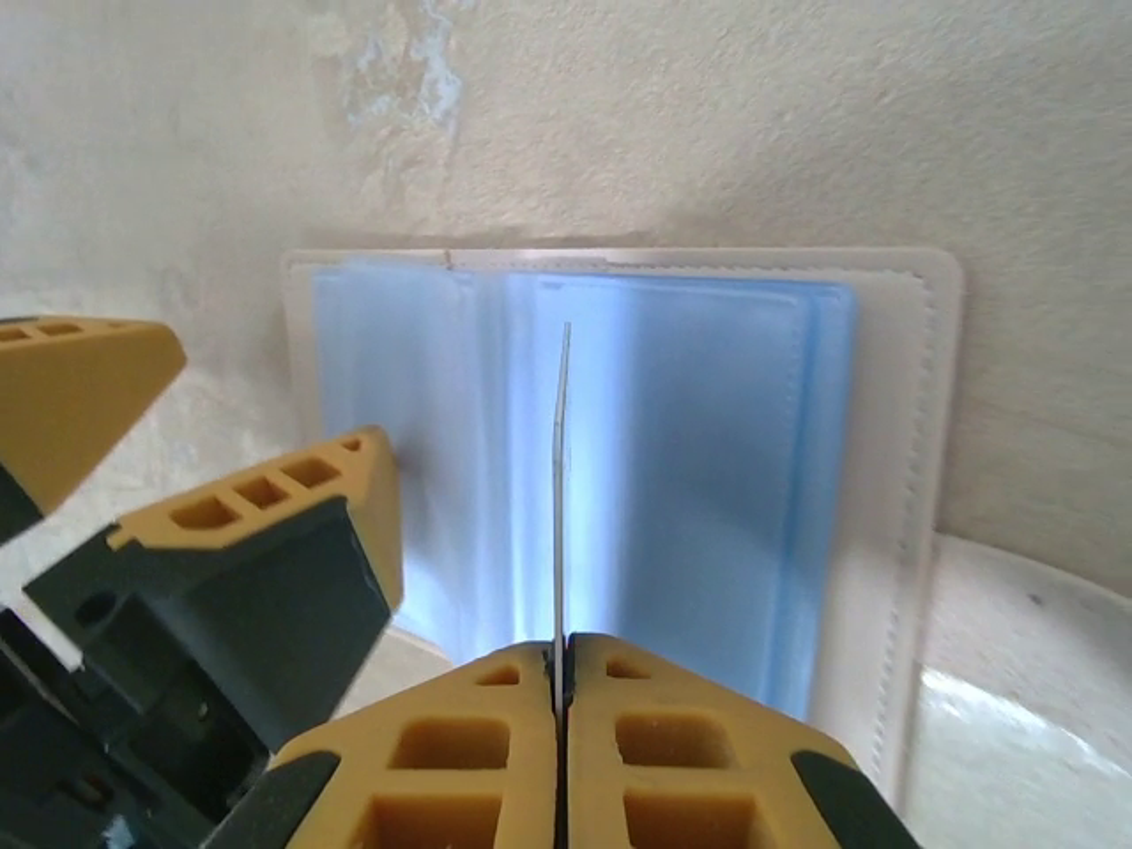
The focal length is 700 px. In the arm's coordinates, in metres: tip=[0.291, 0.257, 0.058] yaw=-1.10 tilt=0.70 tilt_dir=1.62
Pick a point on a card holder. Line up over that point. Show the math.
Card holder: pixel (931, 443)
Where the gripper would land: (719, 563)
Gap right in the image ≈ 0.033 m
Gap up in the image ≈ 0.028 m
Image right, in the arm's axes = (cos(yaw), sin(yaw)) = (cos(-1.10), sin(-1.10)) = (0.454, -0.891)
Image up, in the arm's axes = (-sin(yaw), cos(yaw)) = (0.891, 0.454)
Move = gap right · image right + gap up · image up = 0.033 · (0.454, -0.891) + 0.028 · (0.891, 0.454) = (0.040, -0.017) m
Target = tip + move = (0.291, 0.257) + (0.040, -0.017) = (0.331, 0.240) m
Length of the move = √(0.040² + (-0.017)²) = 0.043 m
Lined up before moving (within 0.02 m)? 0.043 ≥ 0.02, so no
